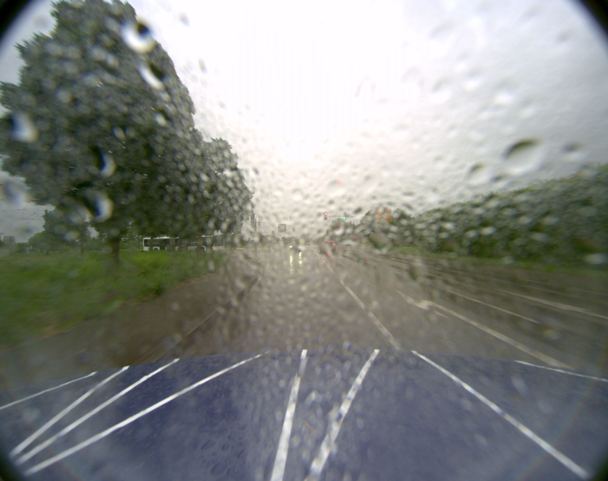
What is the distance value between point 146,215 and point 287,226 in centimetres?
5862

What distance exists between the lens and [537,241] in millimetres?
9890

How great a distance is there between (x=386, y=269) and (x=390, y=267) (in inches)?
50.7

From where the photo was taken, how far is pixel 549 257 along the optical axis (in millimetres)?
9386

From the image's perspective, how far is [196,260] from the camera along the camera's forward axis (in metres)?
13.7

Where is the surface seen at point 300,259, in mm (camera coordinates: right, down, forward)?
(-420, 1410, 18410)

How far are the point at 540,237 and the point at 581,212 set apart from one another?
1862 mm

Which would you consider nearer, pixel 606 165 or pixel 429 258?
pixel 606 165

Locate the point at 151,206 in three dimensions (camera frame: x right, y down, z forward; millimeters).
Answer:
(-4371, -1038, 6076)

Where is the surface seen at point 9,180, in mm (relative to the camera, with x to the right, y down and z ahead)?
(-6671, -1405, 4813)

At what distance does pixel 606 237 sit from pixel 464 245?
6971 mm

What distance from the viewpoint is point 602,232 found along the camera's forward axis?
7.71 m

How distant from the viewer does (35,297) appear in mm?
5039

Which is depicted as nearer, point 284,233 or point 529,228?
point 529,228

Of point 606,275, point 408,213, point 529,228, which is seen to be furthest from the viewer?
point 408,213

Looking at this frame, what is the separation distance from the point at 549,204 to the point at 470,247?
539 centimetres

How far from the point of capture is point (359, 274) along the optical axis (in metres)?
10.1

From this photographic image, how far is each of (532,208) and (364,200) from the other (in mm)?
24212

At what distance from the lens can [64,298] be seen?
5.11 metres

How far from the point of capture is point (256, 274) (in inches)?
392

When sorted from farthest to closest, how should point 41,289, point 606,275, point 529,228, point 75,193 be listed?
1. point 529,228
2. point 606,275
3. point 41,289
4. point 75,193

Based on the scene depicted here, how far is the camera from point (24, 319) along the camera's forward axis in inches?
133

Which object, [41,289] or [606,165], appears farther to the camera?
[606,165]
